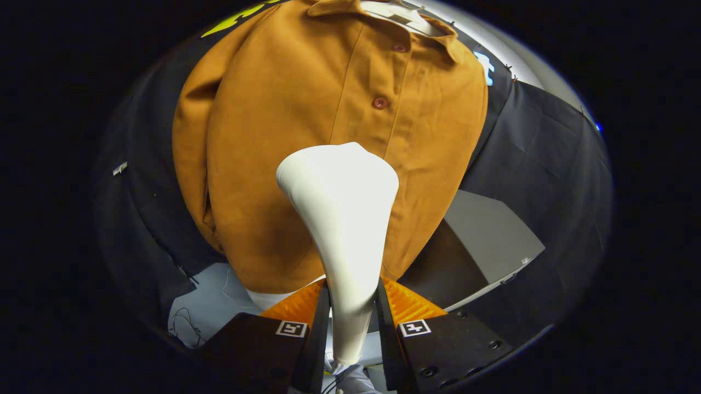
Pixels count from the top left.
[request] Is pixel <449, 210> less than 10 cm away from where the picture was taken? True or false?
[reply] false
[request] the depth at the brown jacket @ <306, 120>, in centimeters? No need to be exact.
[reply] The depth is 15 cm.
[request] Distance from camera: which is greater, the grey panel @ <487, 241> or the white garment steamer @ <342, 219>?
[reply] Farther: the grey panel
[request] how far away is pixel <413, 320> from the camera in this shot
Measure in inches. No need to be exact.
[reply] The depth is 3 in.
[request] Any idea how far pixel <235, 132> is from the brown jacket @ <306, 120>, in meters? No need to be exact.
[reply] It's about 0.07 m.
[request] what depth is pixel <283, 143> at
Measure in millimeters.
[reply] Around 154 mm.
